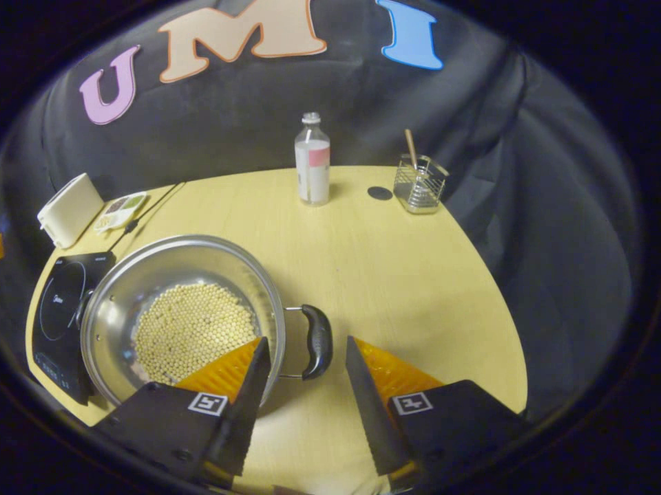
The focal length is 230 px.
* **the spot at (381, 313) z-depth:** 0.26 m
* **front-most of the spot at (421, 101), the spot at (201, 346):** the spot at (201, 346)
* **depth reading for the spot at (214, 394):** 0.07 m
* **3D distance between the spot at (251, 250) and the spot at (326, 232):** 0.13 m
